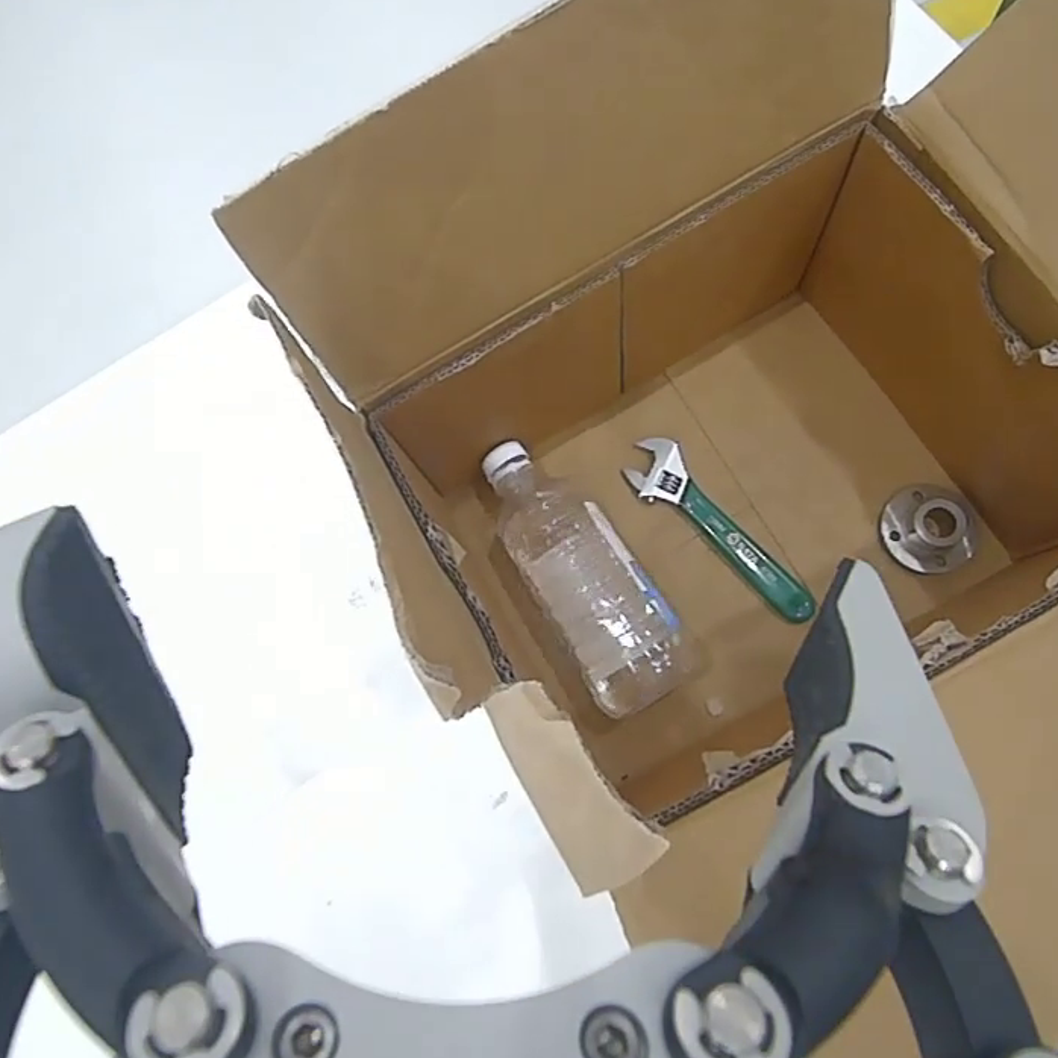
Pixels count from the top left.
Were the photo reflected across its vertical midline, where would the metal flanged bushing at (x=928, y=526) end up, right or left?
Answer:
Left.
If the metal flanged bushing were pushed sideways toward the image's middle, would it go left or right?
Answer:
Left.
